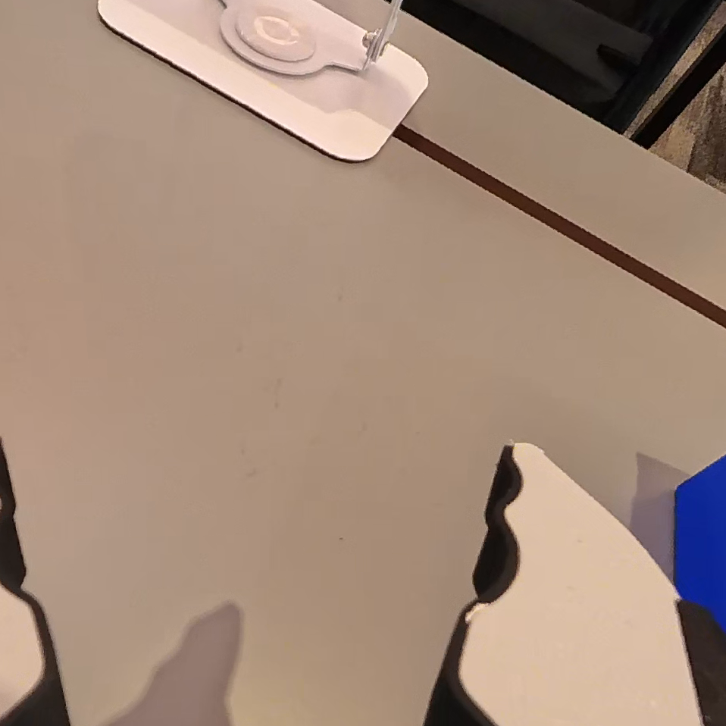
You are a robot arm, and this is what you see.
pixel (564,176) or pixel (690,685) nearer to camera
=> Pixel (690,685).
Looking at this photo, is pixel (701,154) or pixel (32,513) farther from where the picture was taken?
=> Pixel (701,154).
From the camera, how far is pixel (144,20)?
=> Around 46 cm.
